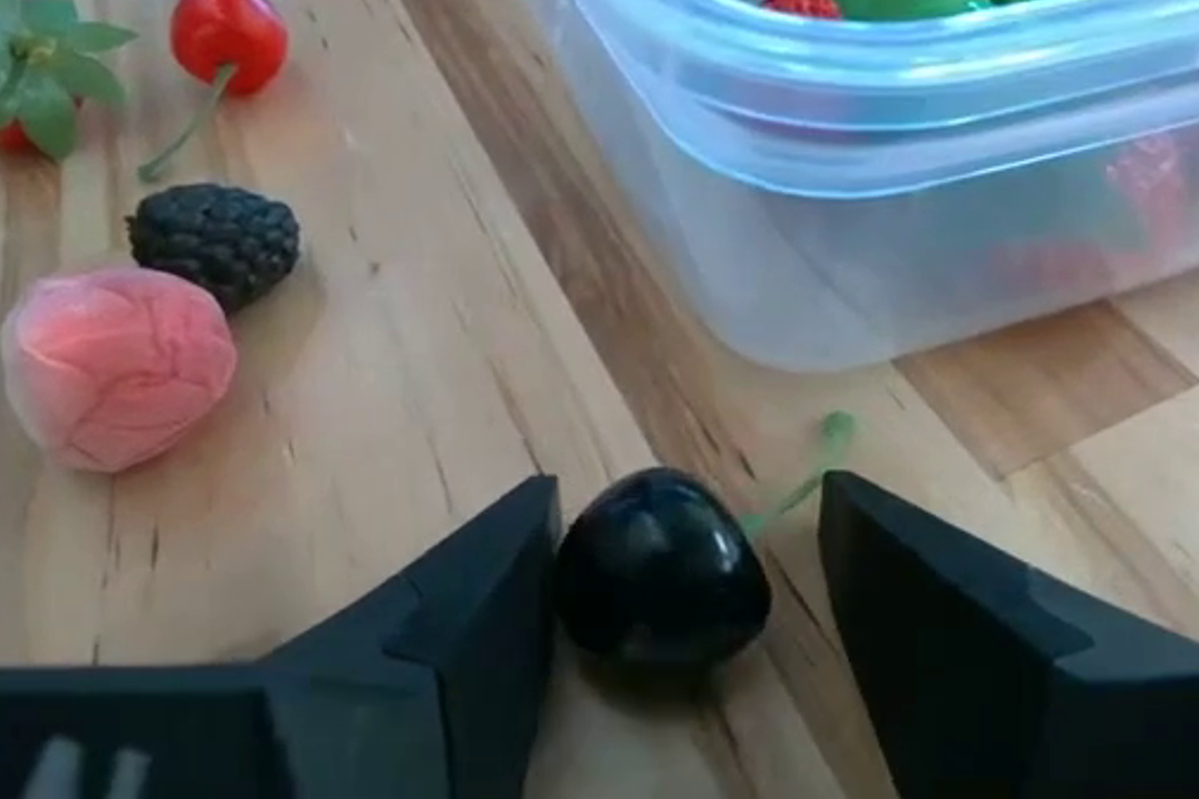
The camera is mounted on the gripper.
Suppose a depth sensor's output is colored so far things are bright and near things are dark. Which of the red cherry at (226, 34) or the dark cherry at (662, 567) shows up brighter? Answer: the red cherry
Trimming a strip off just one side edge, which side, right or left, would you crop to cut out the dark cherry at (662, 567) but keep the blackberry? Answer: right
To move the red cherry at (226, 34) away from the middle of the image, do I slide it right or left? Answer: left
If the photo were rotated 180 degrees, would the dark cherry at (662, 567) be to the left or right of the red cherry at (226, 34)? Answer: left
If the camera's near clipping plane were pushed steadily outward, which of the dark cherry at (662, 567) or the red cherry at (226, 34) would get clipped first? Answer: the dark cherry
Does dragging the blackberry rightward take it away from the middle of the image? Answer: no
